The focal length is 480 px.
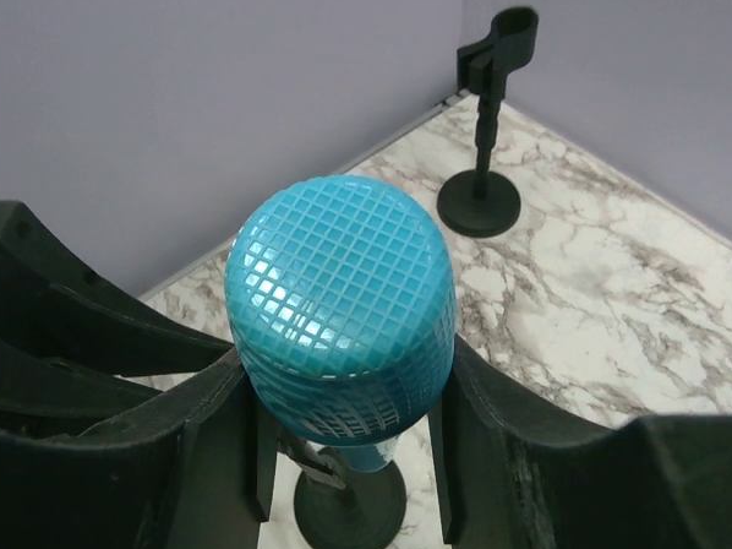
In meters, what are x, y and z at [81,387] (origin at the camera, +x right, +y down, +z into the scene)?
(-0.103, 0.041, 0.175)

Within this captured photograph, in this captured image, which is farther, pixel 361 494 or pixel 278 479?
pixel 278 479

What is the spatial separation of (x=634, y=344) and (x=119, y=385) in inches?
20.02

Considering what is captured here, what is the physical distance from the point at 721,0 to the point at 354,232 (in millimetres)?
552

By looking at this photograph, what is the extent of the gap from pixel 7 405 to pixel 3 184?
425mm

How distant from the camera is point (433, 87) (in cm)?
77.8

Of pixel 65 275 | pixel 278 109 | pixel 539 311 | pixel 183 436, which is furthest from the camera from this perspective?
pixel 278 109

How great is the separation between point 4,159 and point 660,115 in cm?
70.6

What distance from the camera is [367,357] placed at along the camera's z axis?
0.069 metres

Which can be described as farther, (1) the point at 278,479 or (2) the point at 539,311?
(2) the point at 539,311

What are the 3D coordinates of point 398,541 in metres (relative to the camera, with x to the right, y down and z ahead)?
(0.030, 0.248, 0.446)

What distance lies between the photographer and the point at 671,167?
0.582m

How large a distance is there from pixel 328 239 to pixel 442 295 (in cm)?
2.0

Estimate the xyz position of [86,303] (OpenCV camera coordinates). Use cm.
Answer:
(-11.2, 1.1, 19.3)

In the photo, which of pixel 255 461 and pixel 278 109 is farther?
pixel 278 109

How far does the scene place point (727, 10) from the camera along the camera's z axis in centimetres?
43.8

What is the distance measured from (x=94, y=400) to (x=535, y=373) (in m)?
0.443

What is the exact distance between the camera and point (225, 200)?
0.660 meters

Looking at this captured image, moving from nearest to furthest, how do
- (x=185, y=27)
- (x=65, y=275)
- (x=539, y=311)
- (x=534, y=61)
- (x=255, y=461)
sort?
1. (x=255, y=461)
2. (x=65, y=275)
3. (x=185, y=27)
4. (x=539, y=311)
5. (x=534, y=61)

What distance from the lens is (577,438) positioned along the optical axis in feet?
0.206

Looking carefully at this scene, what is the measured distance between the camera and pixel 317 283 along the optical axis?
0.073m

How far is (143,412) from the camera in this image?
8.3 cm

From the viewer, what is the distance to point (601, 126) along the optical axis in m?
0.634
